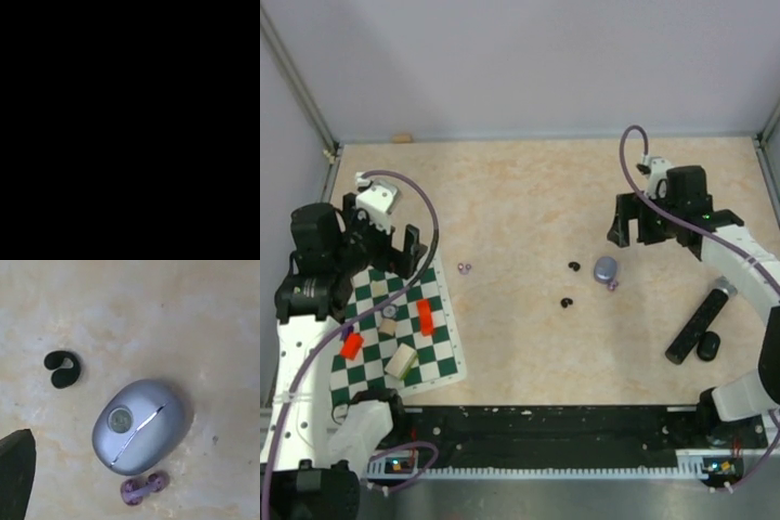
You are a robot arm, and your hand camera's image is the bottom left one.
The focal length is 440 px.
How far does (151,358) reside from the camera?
0.294 m

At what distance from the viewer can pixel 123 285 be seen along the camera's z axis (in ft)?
0.980

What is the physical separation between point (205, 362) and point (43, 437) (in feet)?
0.421

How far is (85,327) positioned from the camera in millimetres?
309

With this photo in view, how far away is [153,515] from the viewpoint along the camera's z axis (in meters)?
0.297

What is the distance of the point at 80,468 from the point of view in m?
0.315

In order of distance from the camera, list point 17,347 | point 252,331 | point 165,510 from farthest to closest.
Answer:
point 17,347, point 165,510, point 252,331

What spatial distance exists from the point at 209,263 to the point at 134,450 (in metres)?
0.127

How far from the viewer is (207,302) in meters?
0.279

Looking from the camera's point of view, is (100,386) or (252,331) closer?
(252,331)

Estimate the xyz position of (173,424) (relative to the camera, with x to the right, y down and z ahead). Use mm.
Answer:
(27, 21, 267)

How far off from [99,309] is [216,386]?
0.096 meters

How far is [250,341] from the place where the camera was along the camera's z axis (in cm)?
27.1

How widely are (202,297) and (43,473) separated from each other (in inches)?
6.56

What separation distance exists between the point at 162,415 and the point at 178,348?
1.95 inches

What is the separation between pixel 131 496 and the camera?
28.3 centimetres

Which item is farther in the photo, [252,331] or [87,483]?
[87,483]

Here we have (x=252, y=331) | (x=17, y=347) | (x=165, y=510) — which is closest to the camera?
(x=252, y=331)

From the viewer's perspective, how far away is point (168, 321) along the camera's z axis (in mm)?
289

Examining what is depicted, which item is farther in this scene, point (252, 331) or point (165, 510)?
point (165, 510)

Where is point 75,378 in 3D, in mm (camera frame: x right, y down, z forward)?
(-37, -8, 306)

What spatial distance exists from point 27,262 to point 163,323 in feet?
0.370

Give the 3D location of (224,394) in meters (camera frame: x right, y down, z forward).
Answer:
(0.060, 0.003, 0.278)
